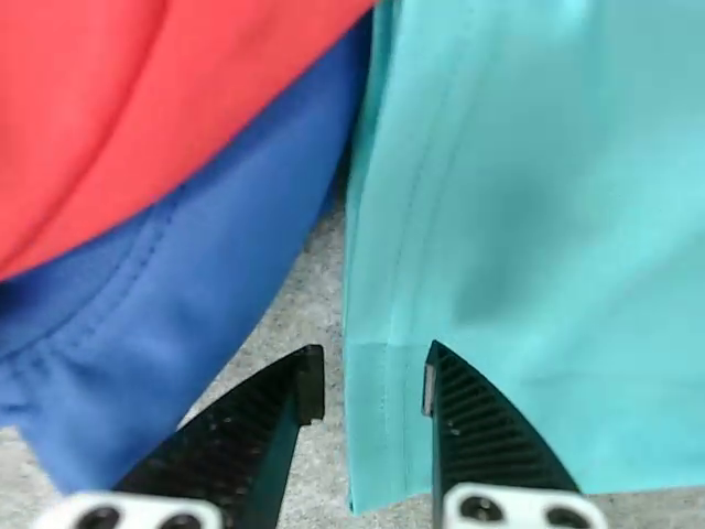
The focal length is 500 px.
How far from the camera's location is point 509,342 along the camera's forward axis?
0.430ft

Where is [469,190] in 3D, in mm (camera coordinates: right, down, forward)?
(29, -16, 112)

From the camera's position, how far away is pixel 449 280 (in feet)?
0.405

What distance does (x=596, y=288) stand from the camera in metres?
0.124

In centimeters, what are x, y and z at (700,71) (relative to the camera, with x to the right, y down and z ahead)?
(7.3, -3.8, 10.1)

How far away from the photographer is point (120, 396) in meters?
0.086

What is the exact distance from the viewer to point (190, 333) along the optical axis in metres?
0.089

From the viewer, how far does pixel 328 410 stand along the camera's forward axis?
163 mm

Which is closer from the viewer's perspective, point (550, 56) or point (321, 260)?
point (550, 56)

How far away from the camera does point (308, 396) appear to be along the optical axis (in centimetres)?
11.4

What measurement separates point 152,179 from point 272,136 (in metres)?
0.021

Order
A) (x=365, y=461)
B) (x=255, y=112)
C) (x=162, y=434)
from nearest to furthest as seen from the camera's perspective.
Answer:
(x=255, y=112)
(x=162, y=434)
(x=365, y=461)

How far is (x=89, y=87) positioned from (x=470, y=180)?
7.9 cm

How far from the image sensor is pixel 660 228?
0.117 meters

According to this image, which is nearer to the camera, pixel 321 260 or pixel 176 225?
pixel 176 225

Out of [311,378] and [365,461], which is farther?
[365,461]

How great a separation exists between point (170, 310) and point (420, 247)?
0.058 m

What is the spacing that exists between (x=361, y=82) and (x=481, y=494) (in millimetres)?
69

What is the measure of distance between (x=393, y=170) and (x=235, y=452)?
2.42 inches

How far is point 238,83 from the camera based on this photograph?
0.214ft

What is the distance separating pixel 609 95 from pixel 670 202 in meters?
0.030

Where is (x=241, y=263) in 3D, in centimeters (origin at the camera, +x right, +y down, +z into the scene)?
(-1.8, 0.1, 8.9)

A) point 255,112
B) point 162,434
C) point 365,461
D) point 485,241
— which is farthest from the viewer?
point 365,461
